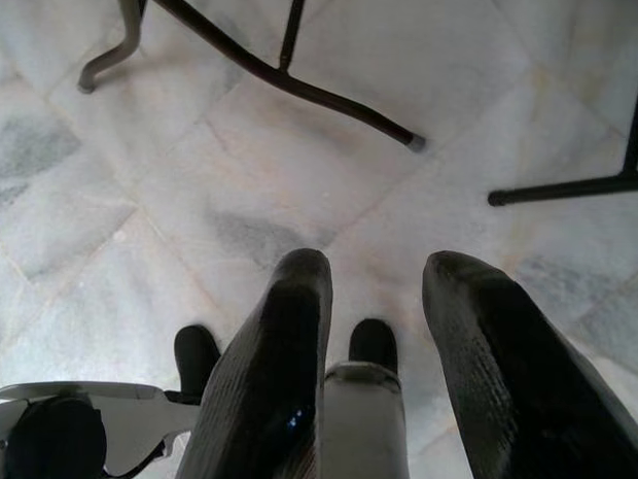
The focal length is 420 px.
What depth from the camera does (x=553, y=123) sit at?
0.635 meters

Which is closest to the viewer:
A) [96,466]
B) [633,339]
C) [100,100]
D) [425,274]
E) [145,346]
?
[425,274]

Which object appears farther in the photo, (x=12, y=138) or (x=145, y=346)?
(x=12, y=138)

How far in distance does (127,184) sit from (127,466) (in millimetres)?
501

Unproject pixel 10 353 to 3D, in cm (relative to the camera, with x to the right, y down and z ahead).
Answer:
(-55.3, 20.5, 74.0)

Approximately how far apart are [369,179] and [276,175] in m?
0.155

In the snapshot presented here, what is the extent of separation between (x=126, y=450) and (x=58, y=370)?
0.433m

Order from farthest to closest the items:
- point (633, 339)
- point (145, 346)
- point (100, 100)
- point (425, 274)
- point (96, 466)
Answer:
point (100, 100), point (145, 346), point (633, 339), point (96, 466), point (425, 274)

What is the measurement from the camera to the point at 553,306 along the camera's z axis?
1.996ft

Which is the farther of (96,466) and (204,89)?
(204,89)

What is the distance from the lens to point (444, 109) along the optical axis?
2.178ft

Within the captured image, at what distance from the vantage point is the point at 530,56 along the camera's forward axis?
65.5 cm

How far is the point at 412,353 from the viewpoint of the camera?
0.625m

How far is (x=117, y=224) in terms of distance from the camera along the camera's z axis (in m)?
0.733

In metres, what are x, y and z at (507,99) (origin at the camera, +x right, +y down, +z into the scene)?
(0.297, -0.220, 0.650)

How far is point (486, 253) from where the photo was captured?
628mm

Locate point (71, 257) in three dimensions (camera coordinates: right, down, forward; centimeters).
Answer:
(-44.6, 3.2, 74.3)

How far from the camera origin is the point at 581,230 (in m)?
0.614

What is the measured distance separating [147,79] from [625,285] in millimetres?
860

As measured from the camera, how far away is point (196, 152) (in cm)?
72.4

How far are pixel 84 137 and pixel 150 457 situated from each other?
61.0cm

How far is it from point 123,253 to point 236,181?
0.774 feet

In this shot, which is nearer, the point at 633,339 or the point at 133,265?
the point at 633,339
